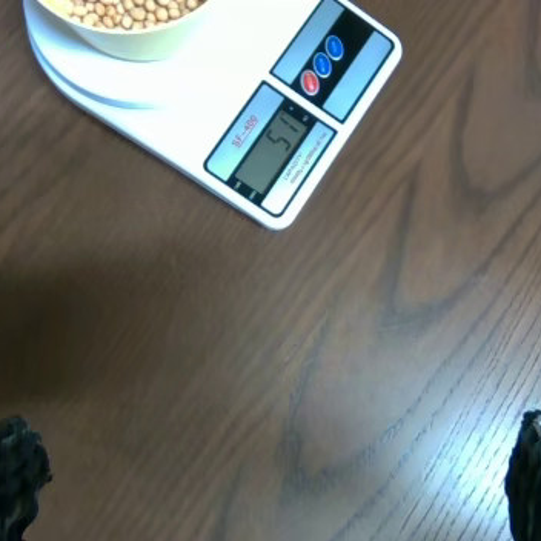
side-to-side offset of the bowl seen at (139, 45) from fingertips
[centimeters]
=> 7.1 cm left
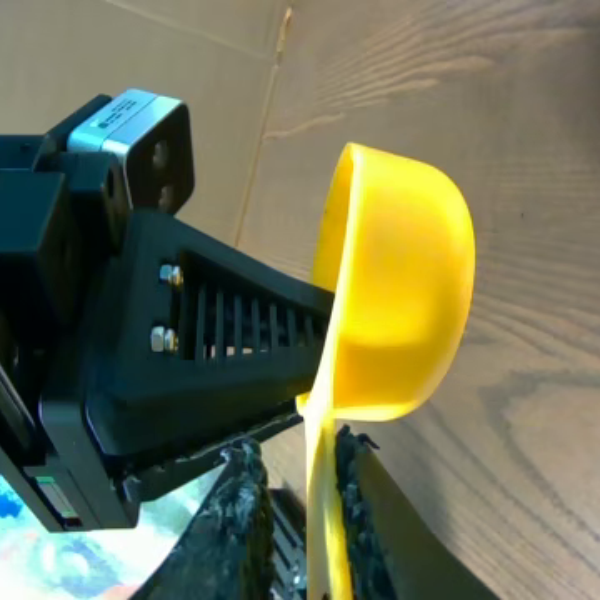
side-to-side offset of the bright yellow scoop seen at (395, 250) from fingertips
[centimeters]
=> 2.3 cm right
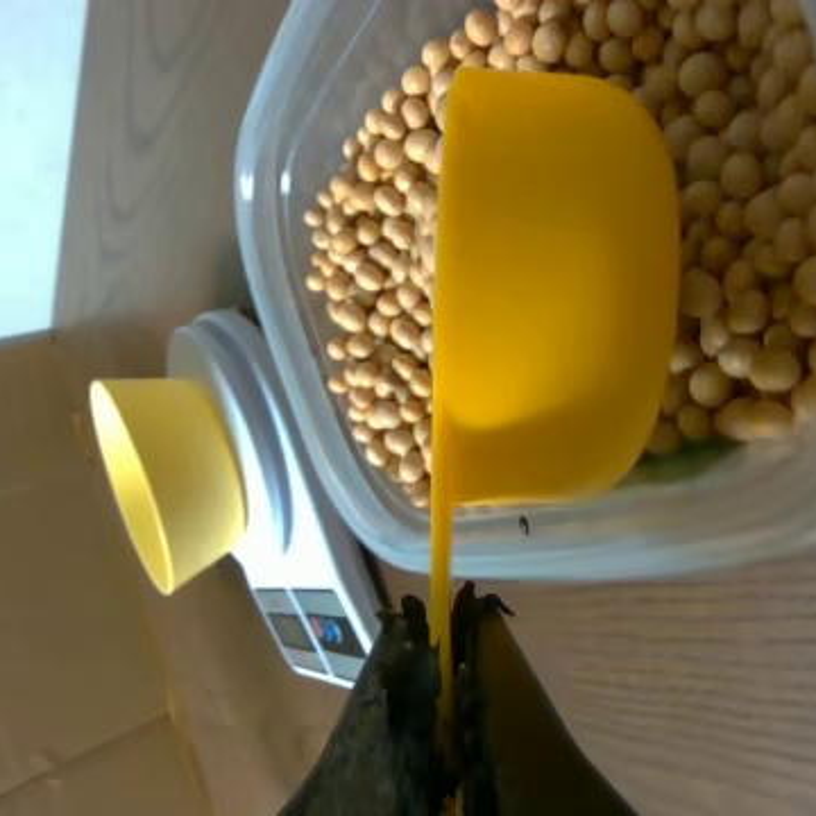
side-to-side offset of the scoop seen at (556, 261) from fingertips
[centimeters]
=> 1.7 cm right
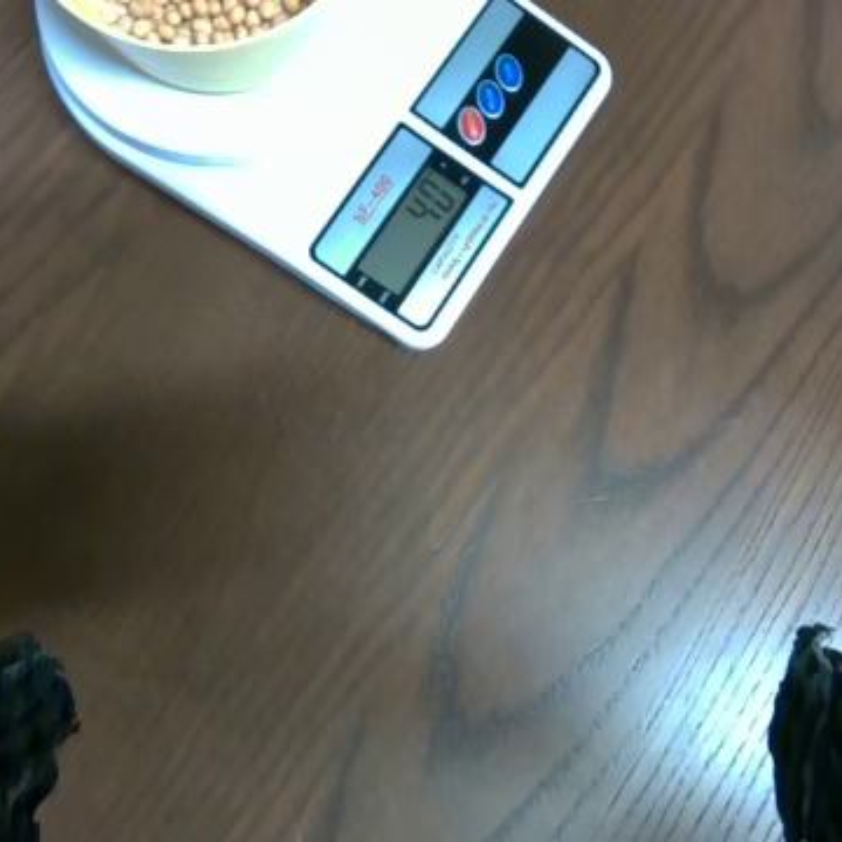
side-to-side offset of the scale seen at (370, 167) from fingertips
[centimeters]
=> 2.2 cm left
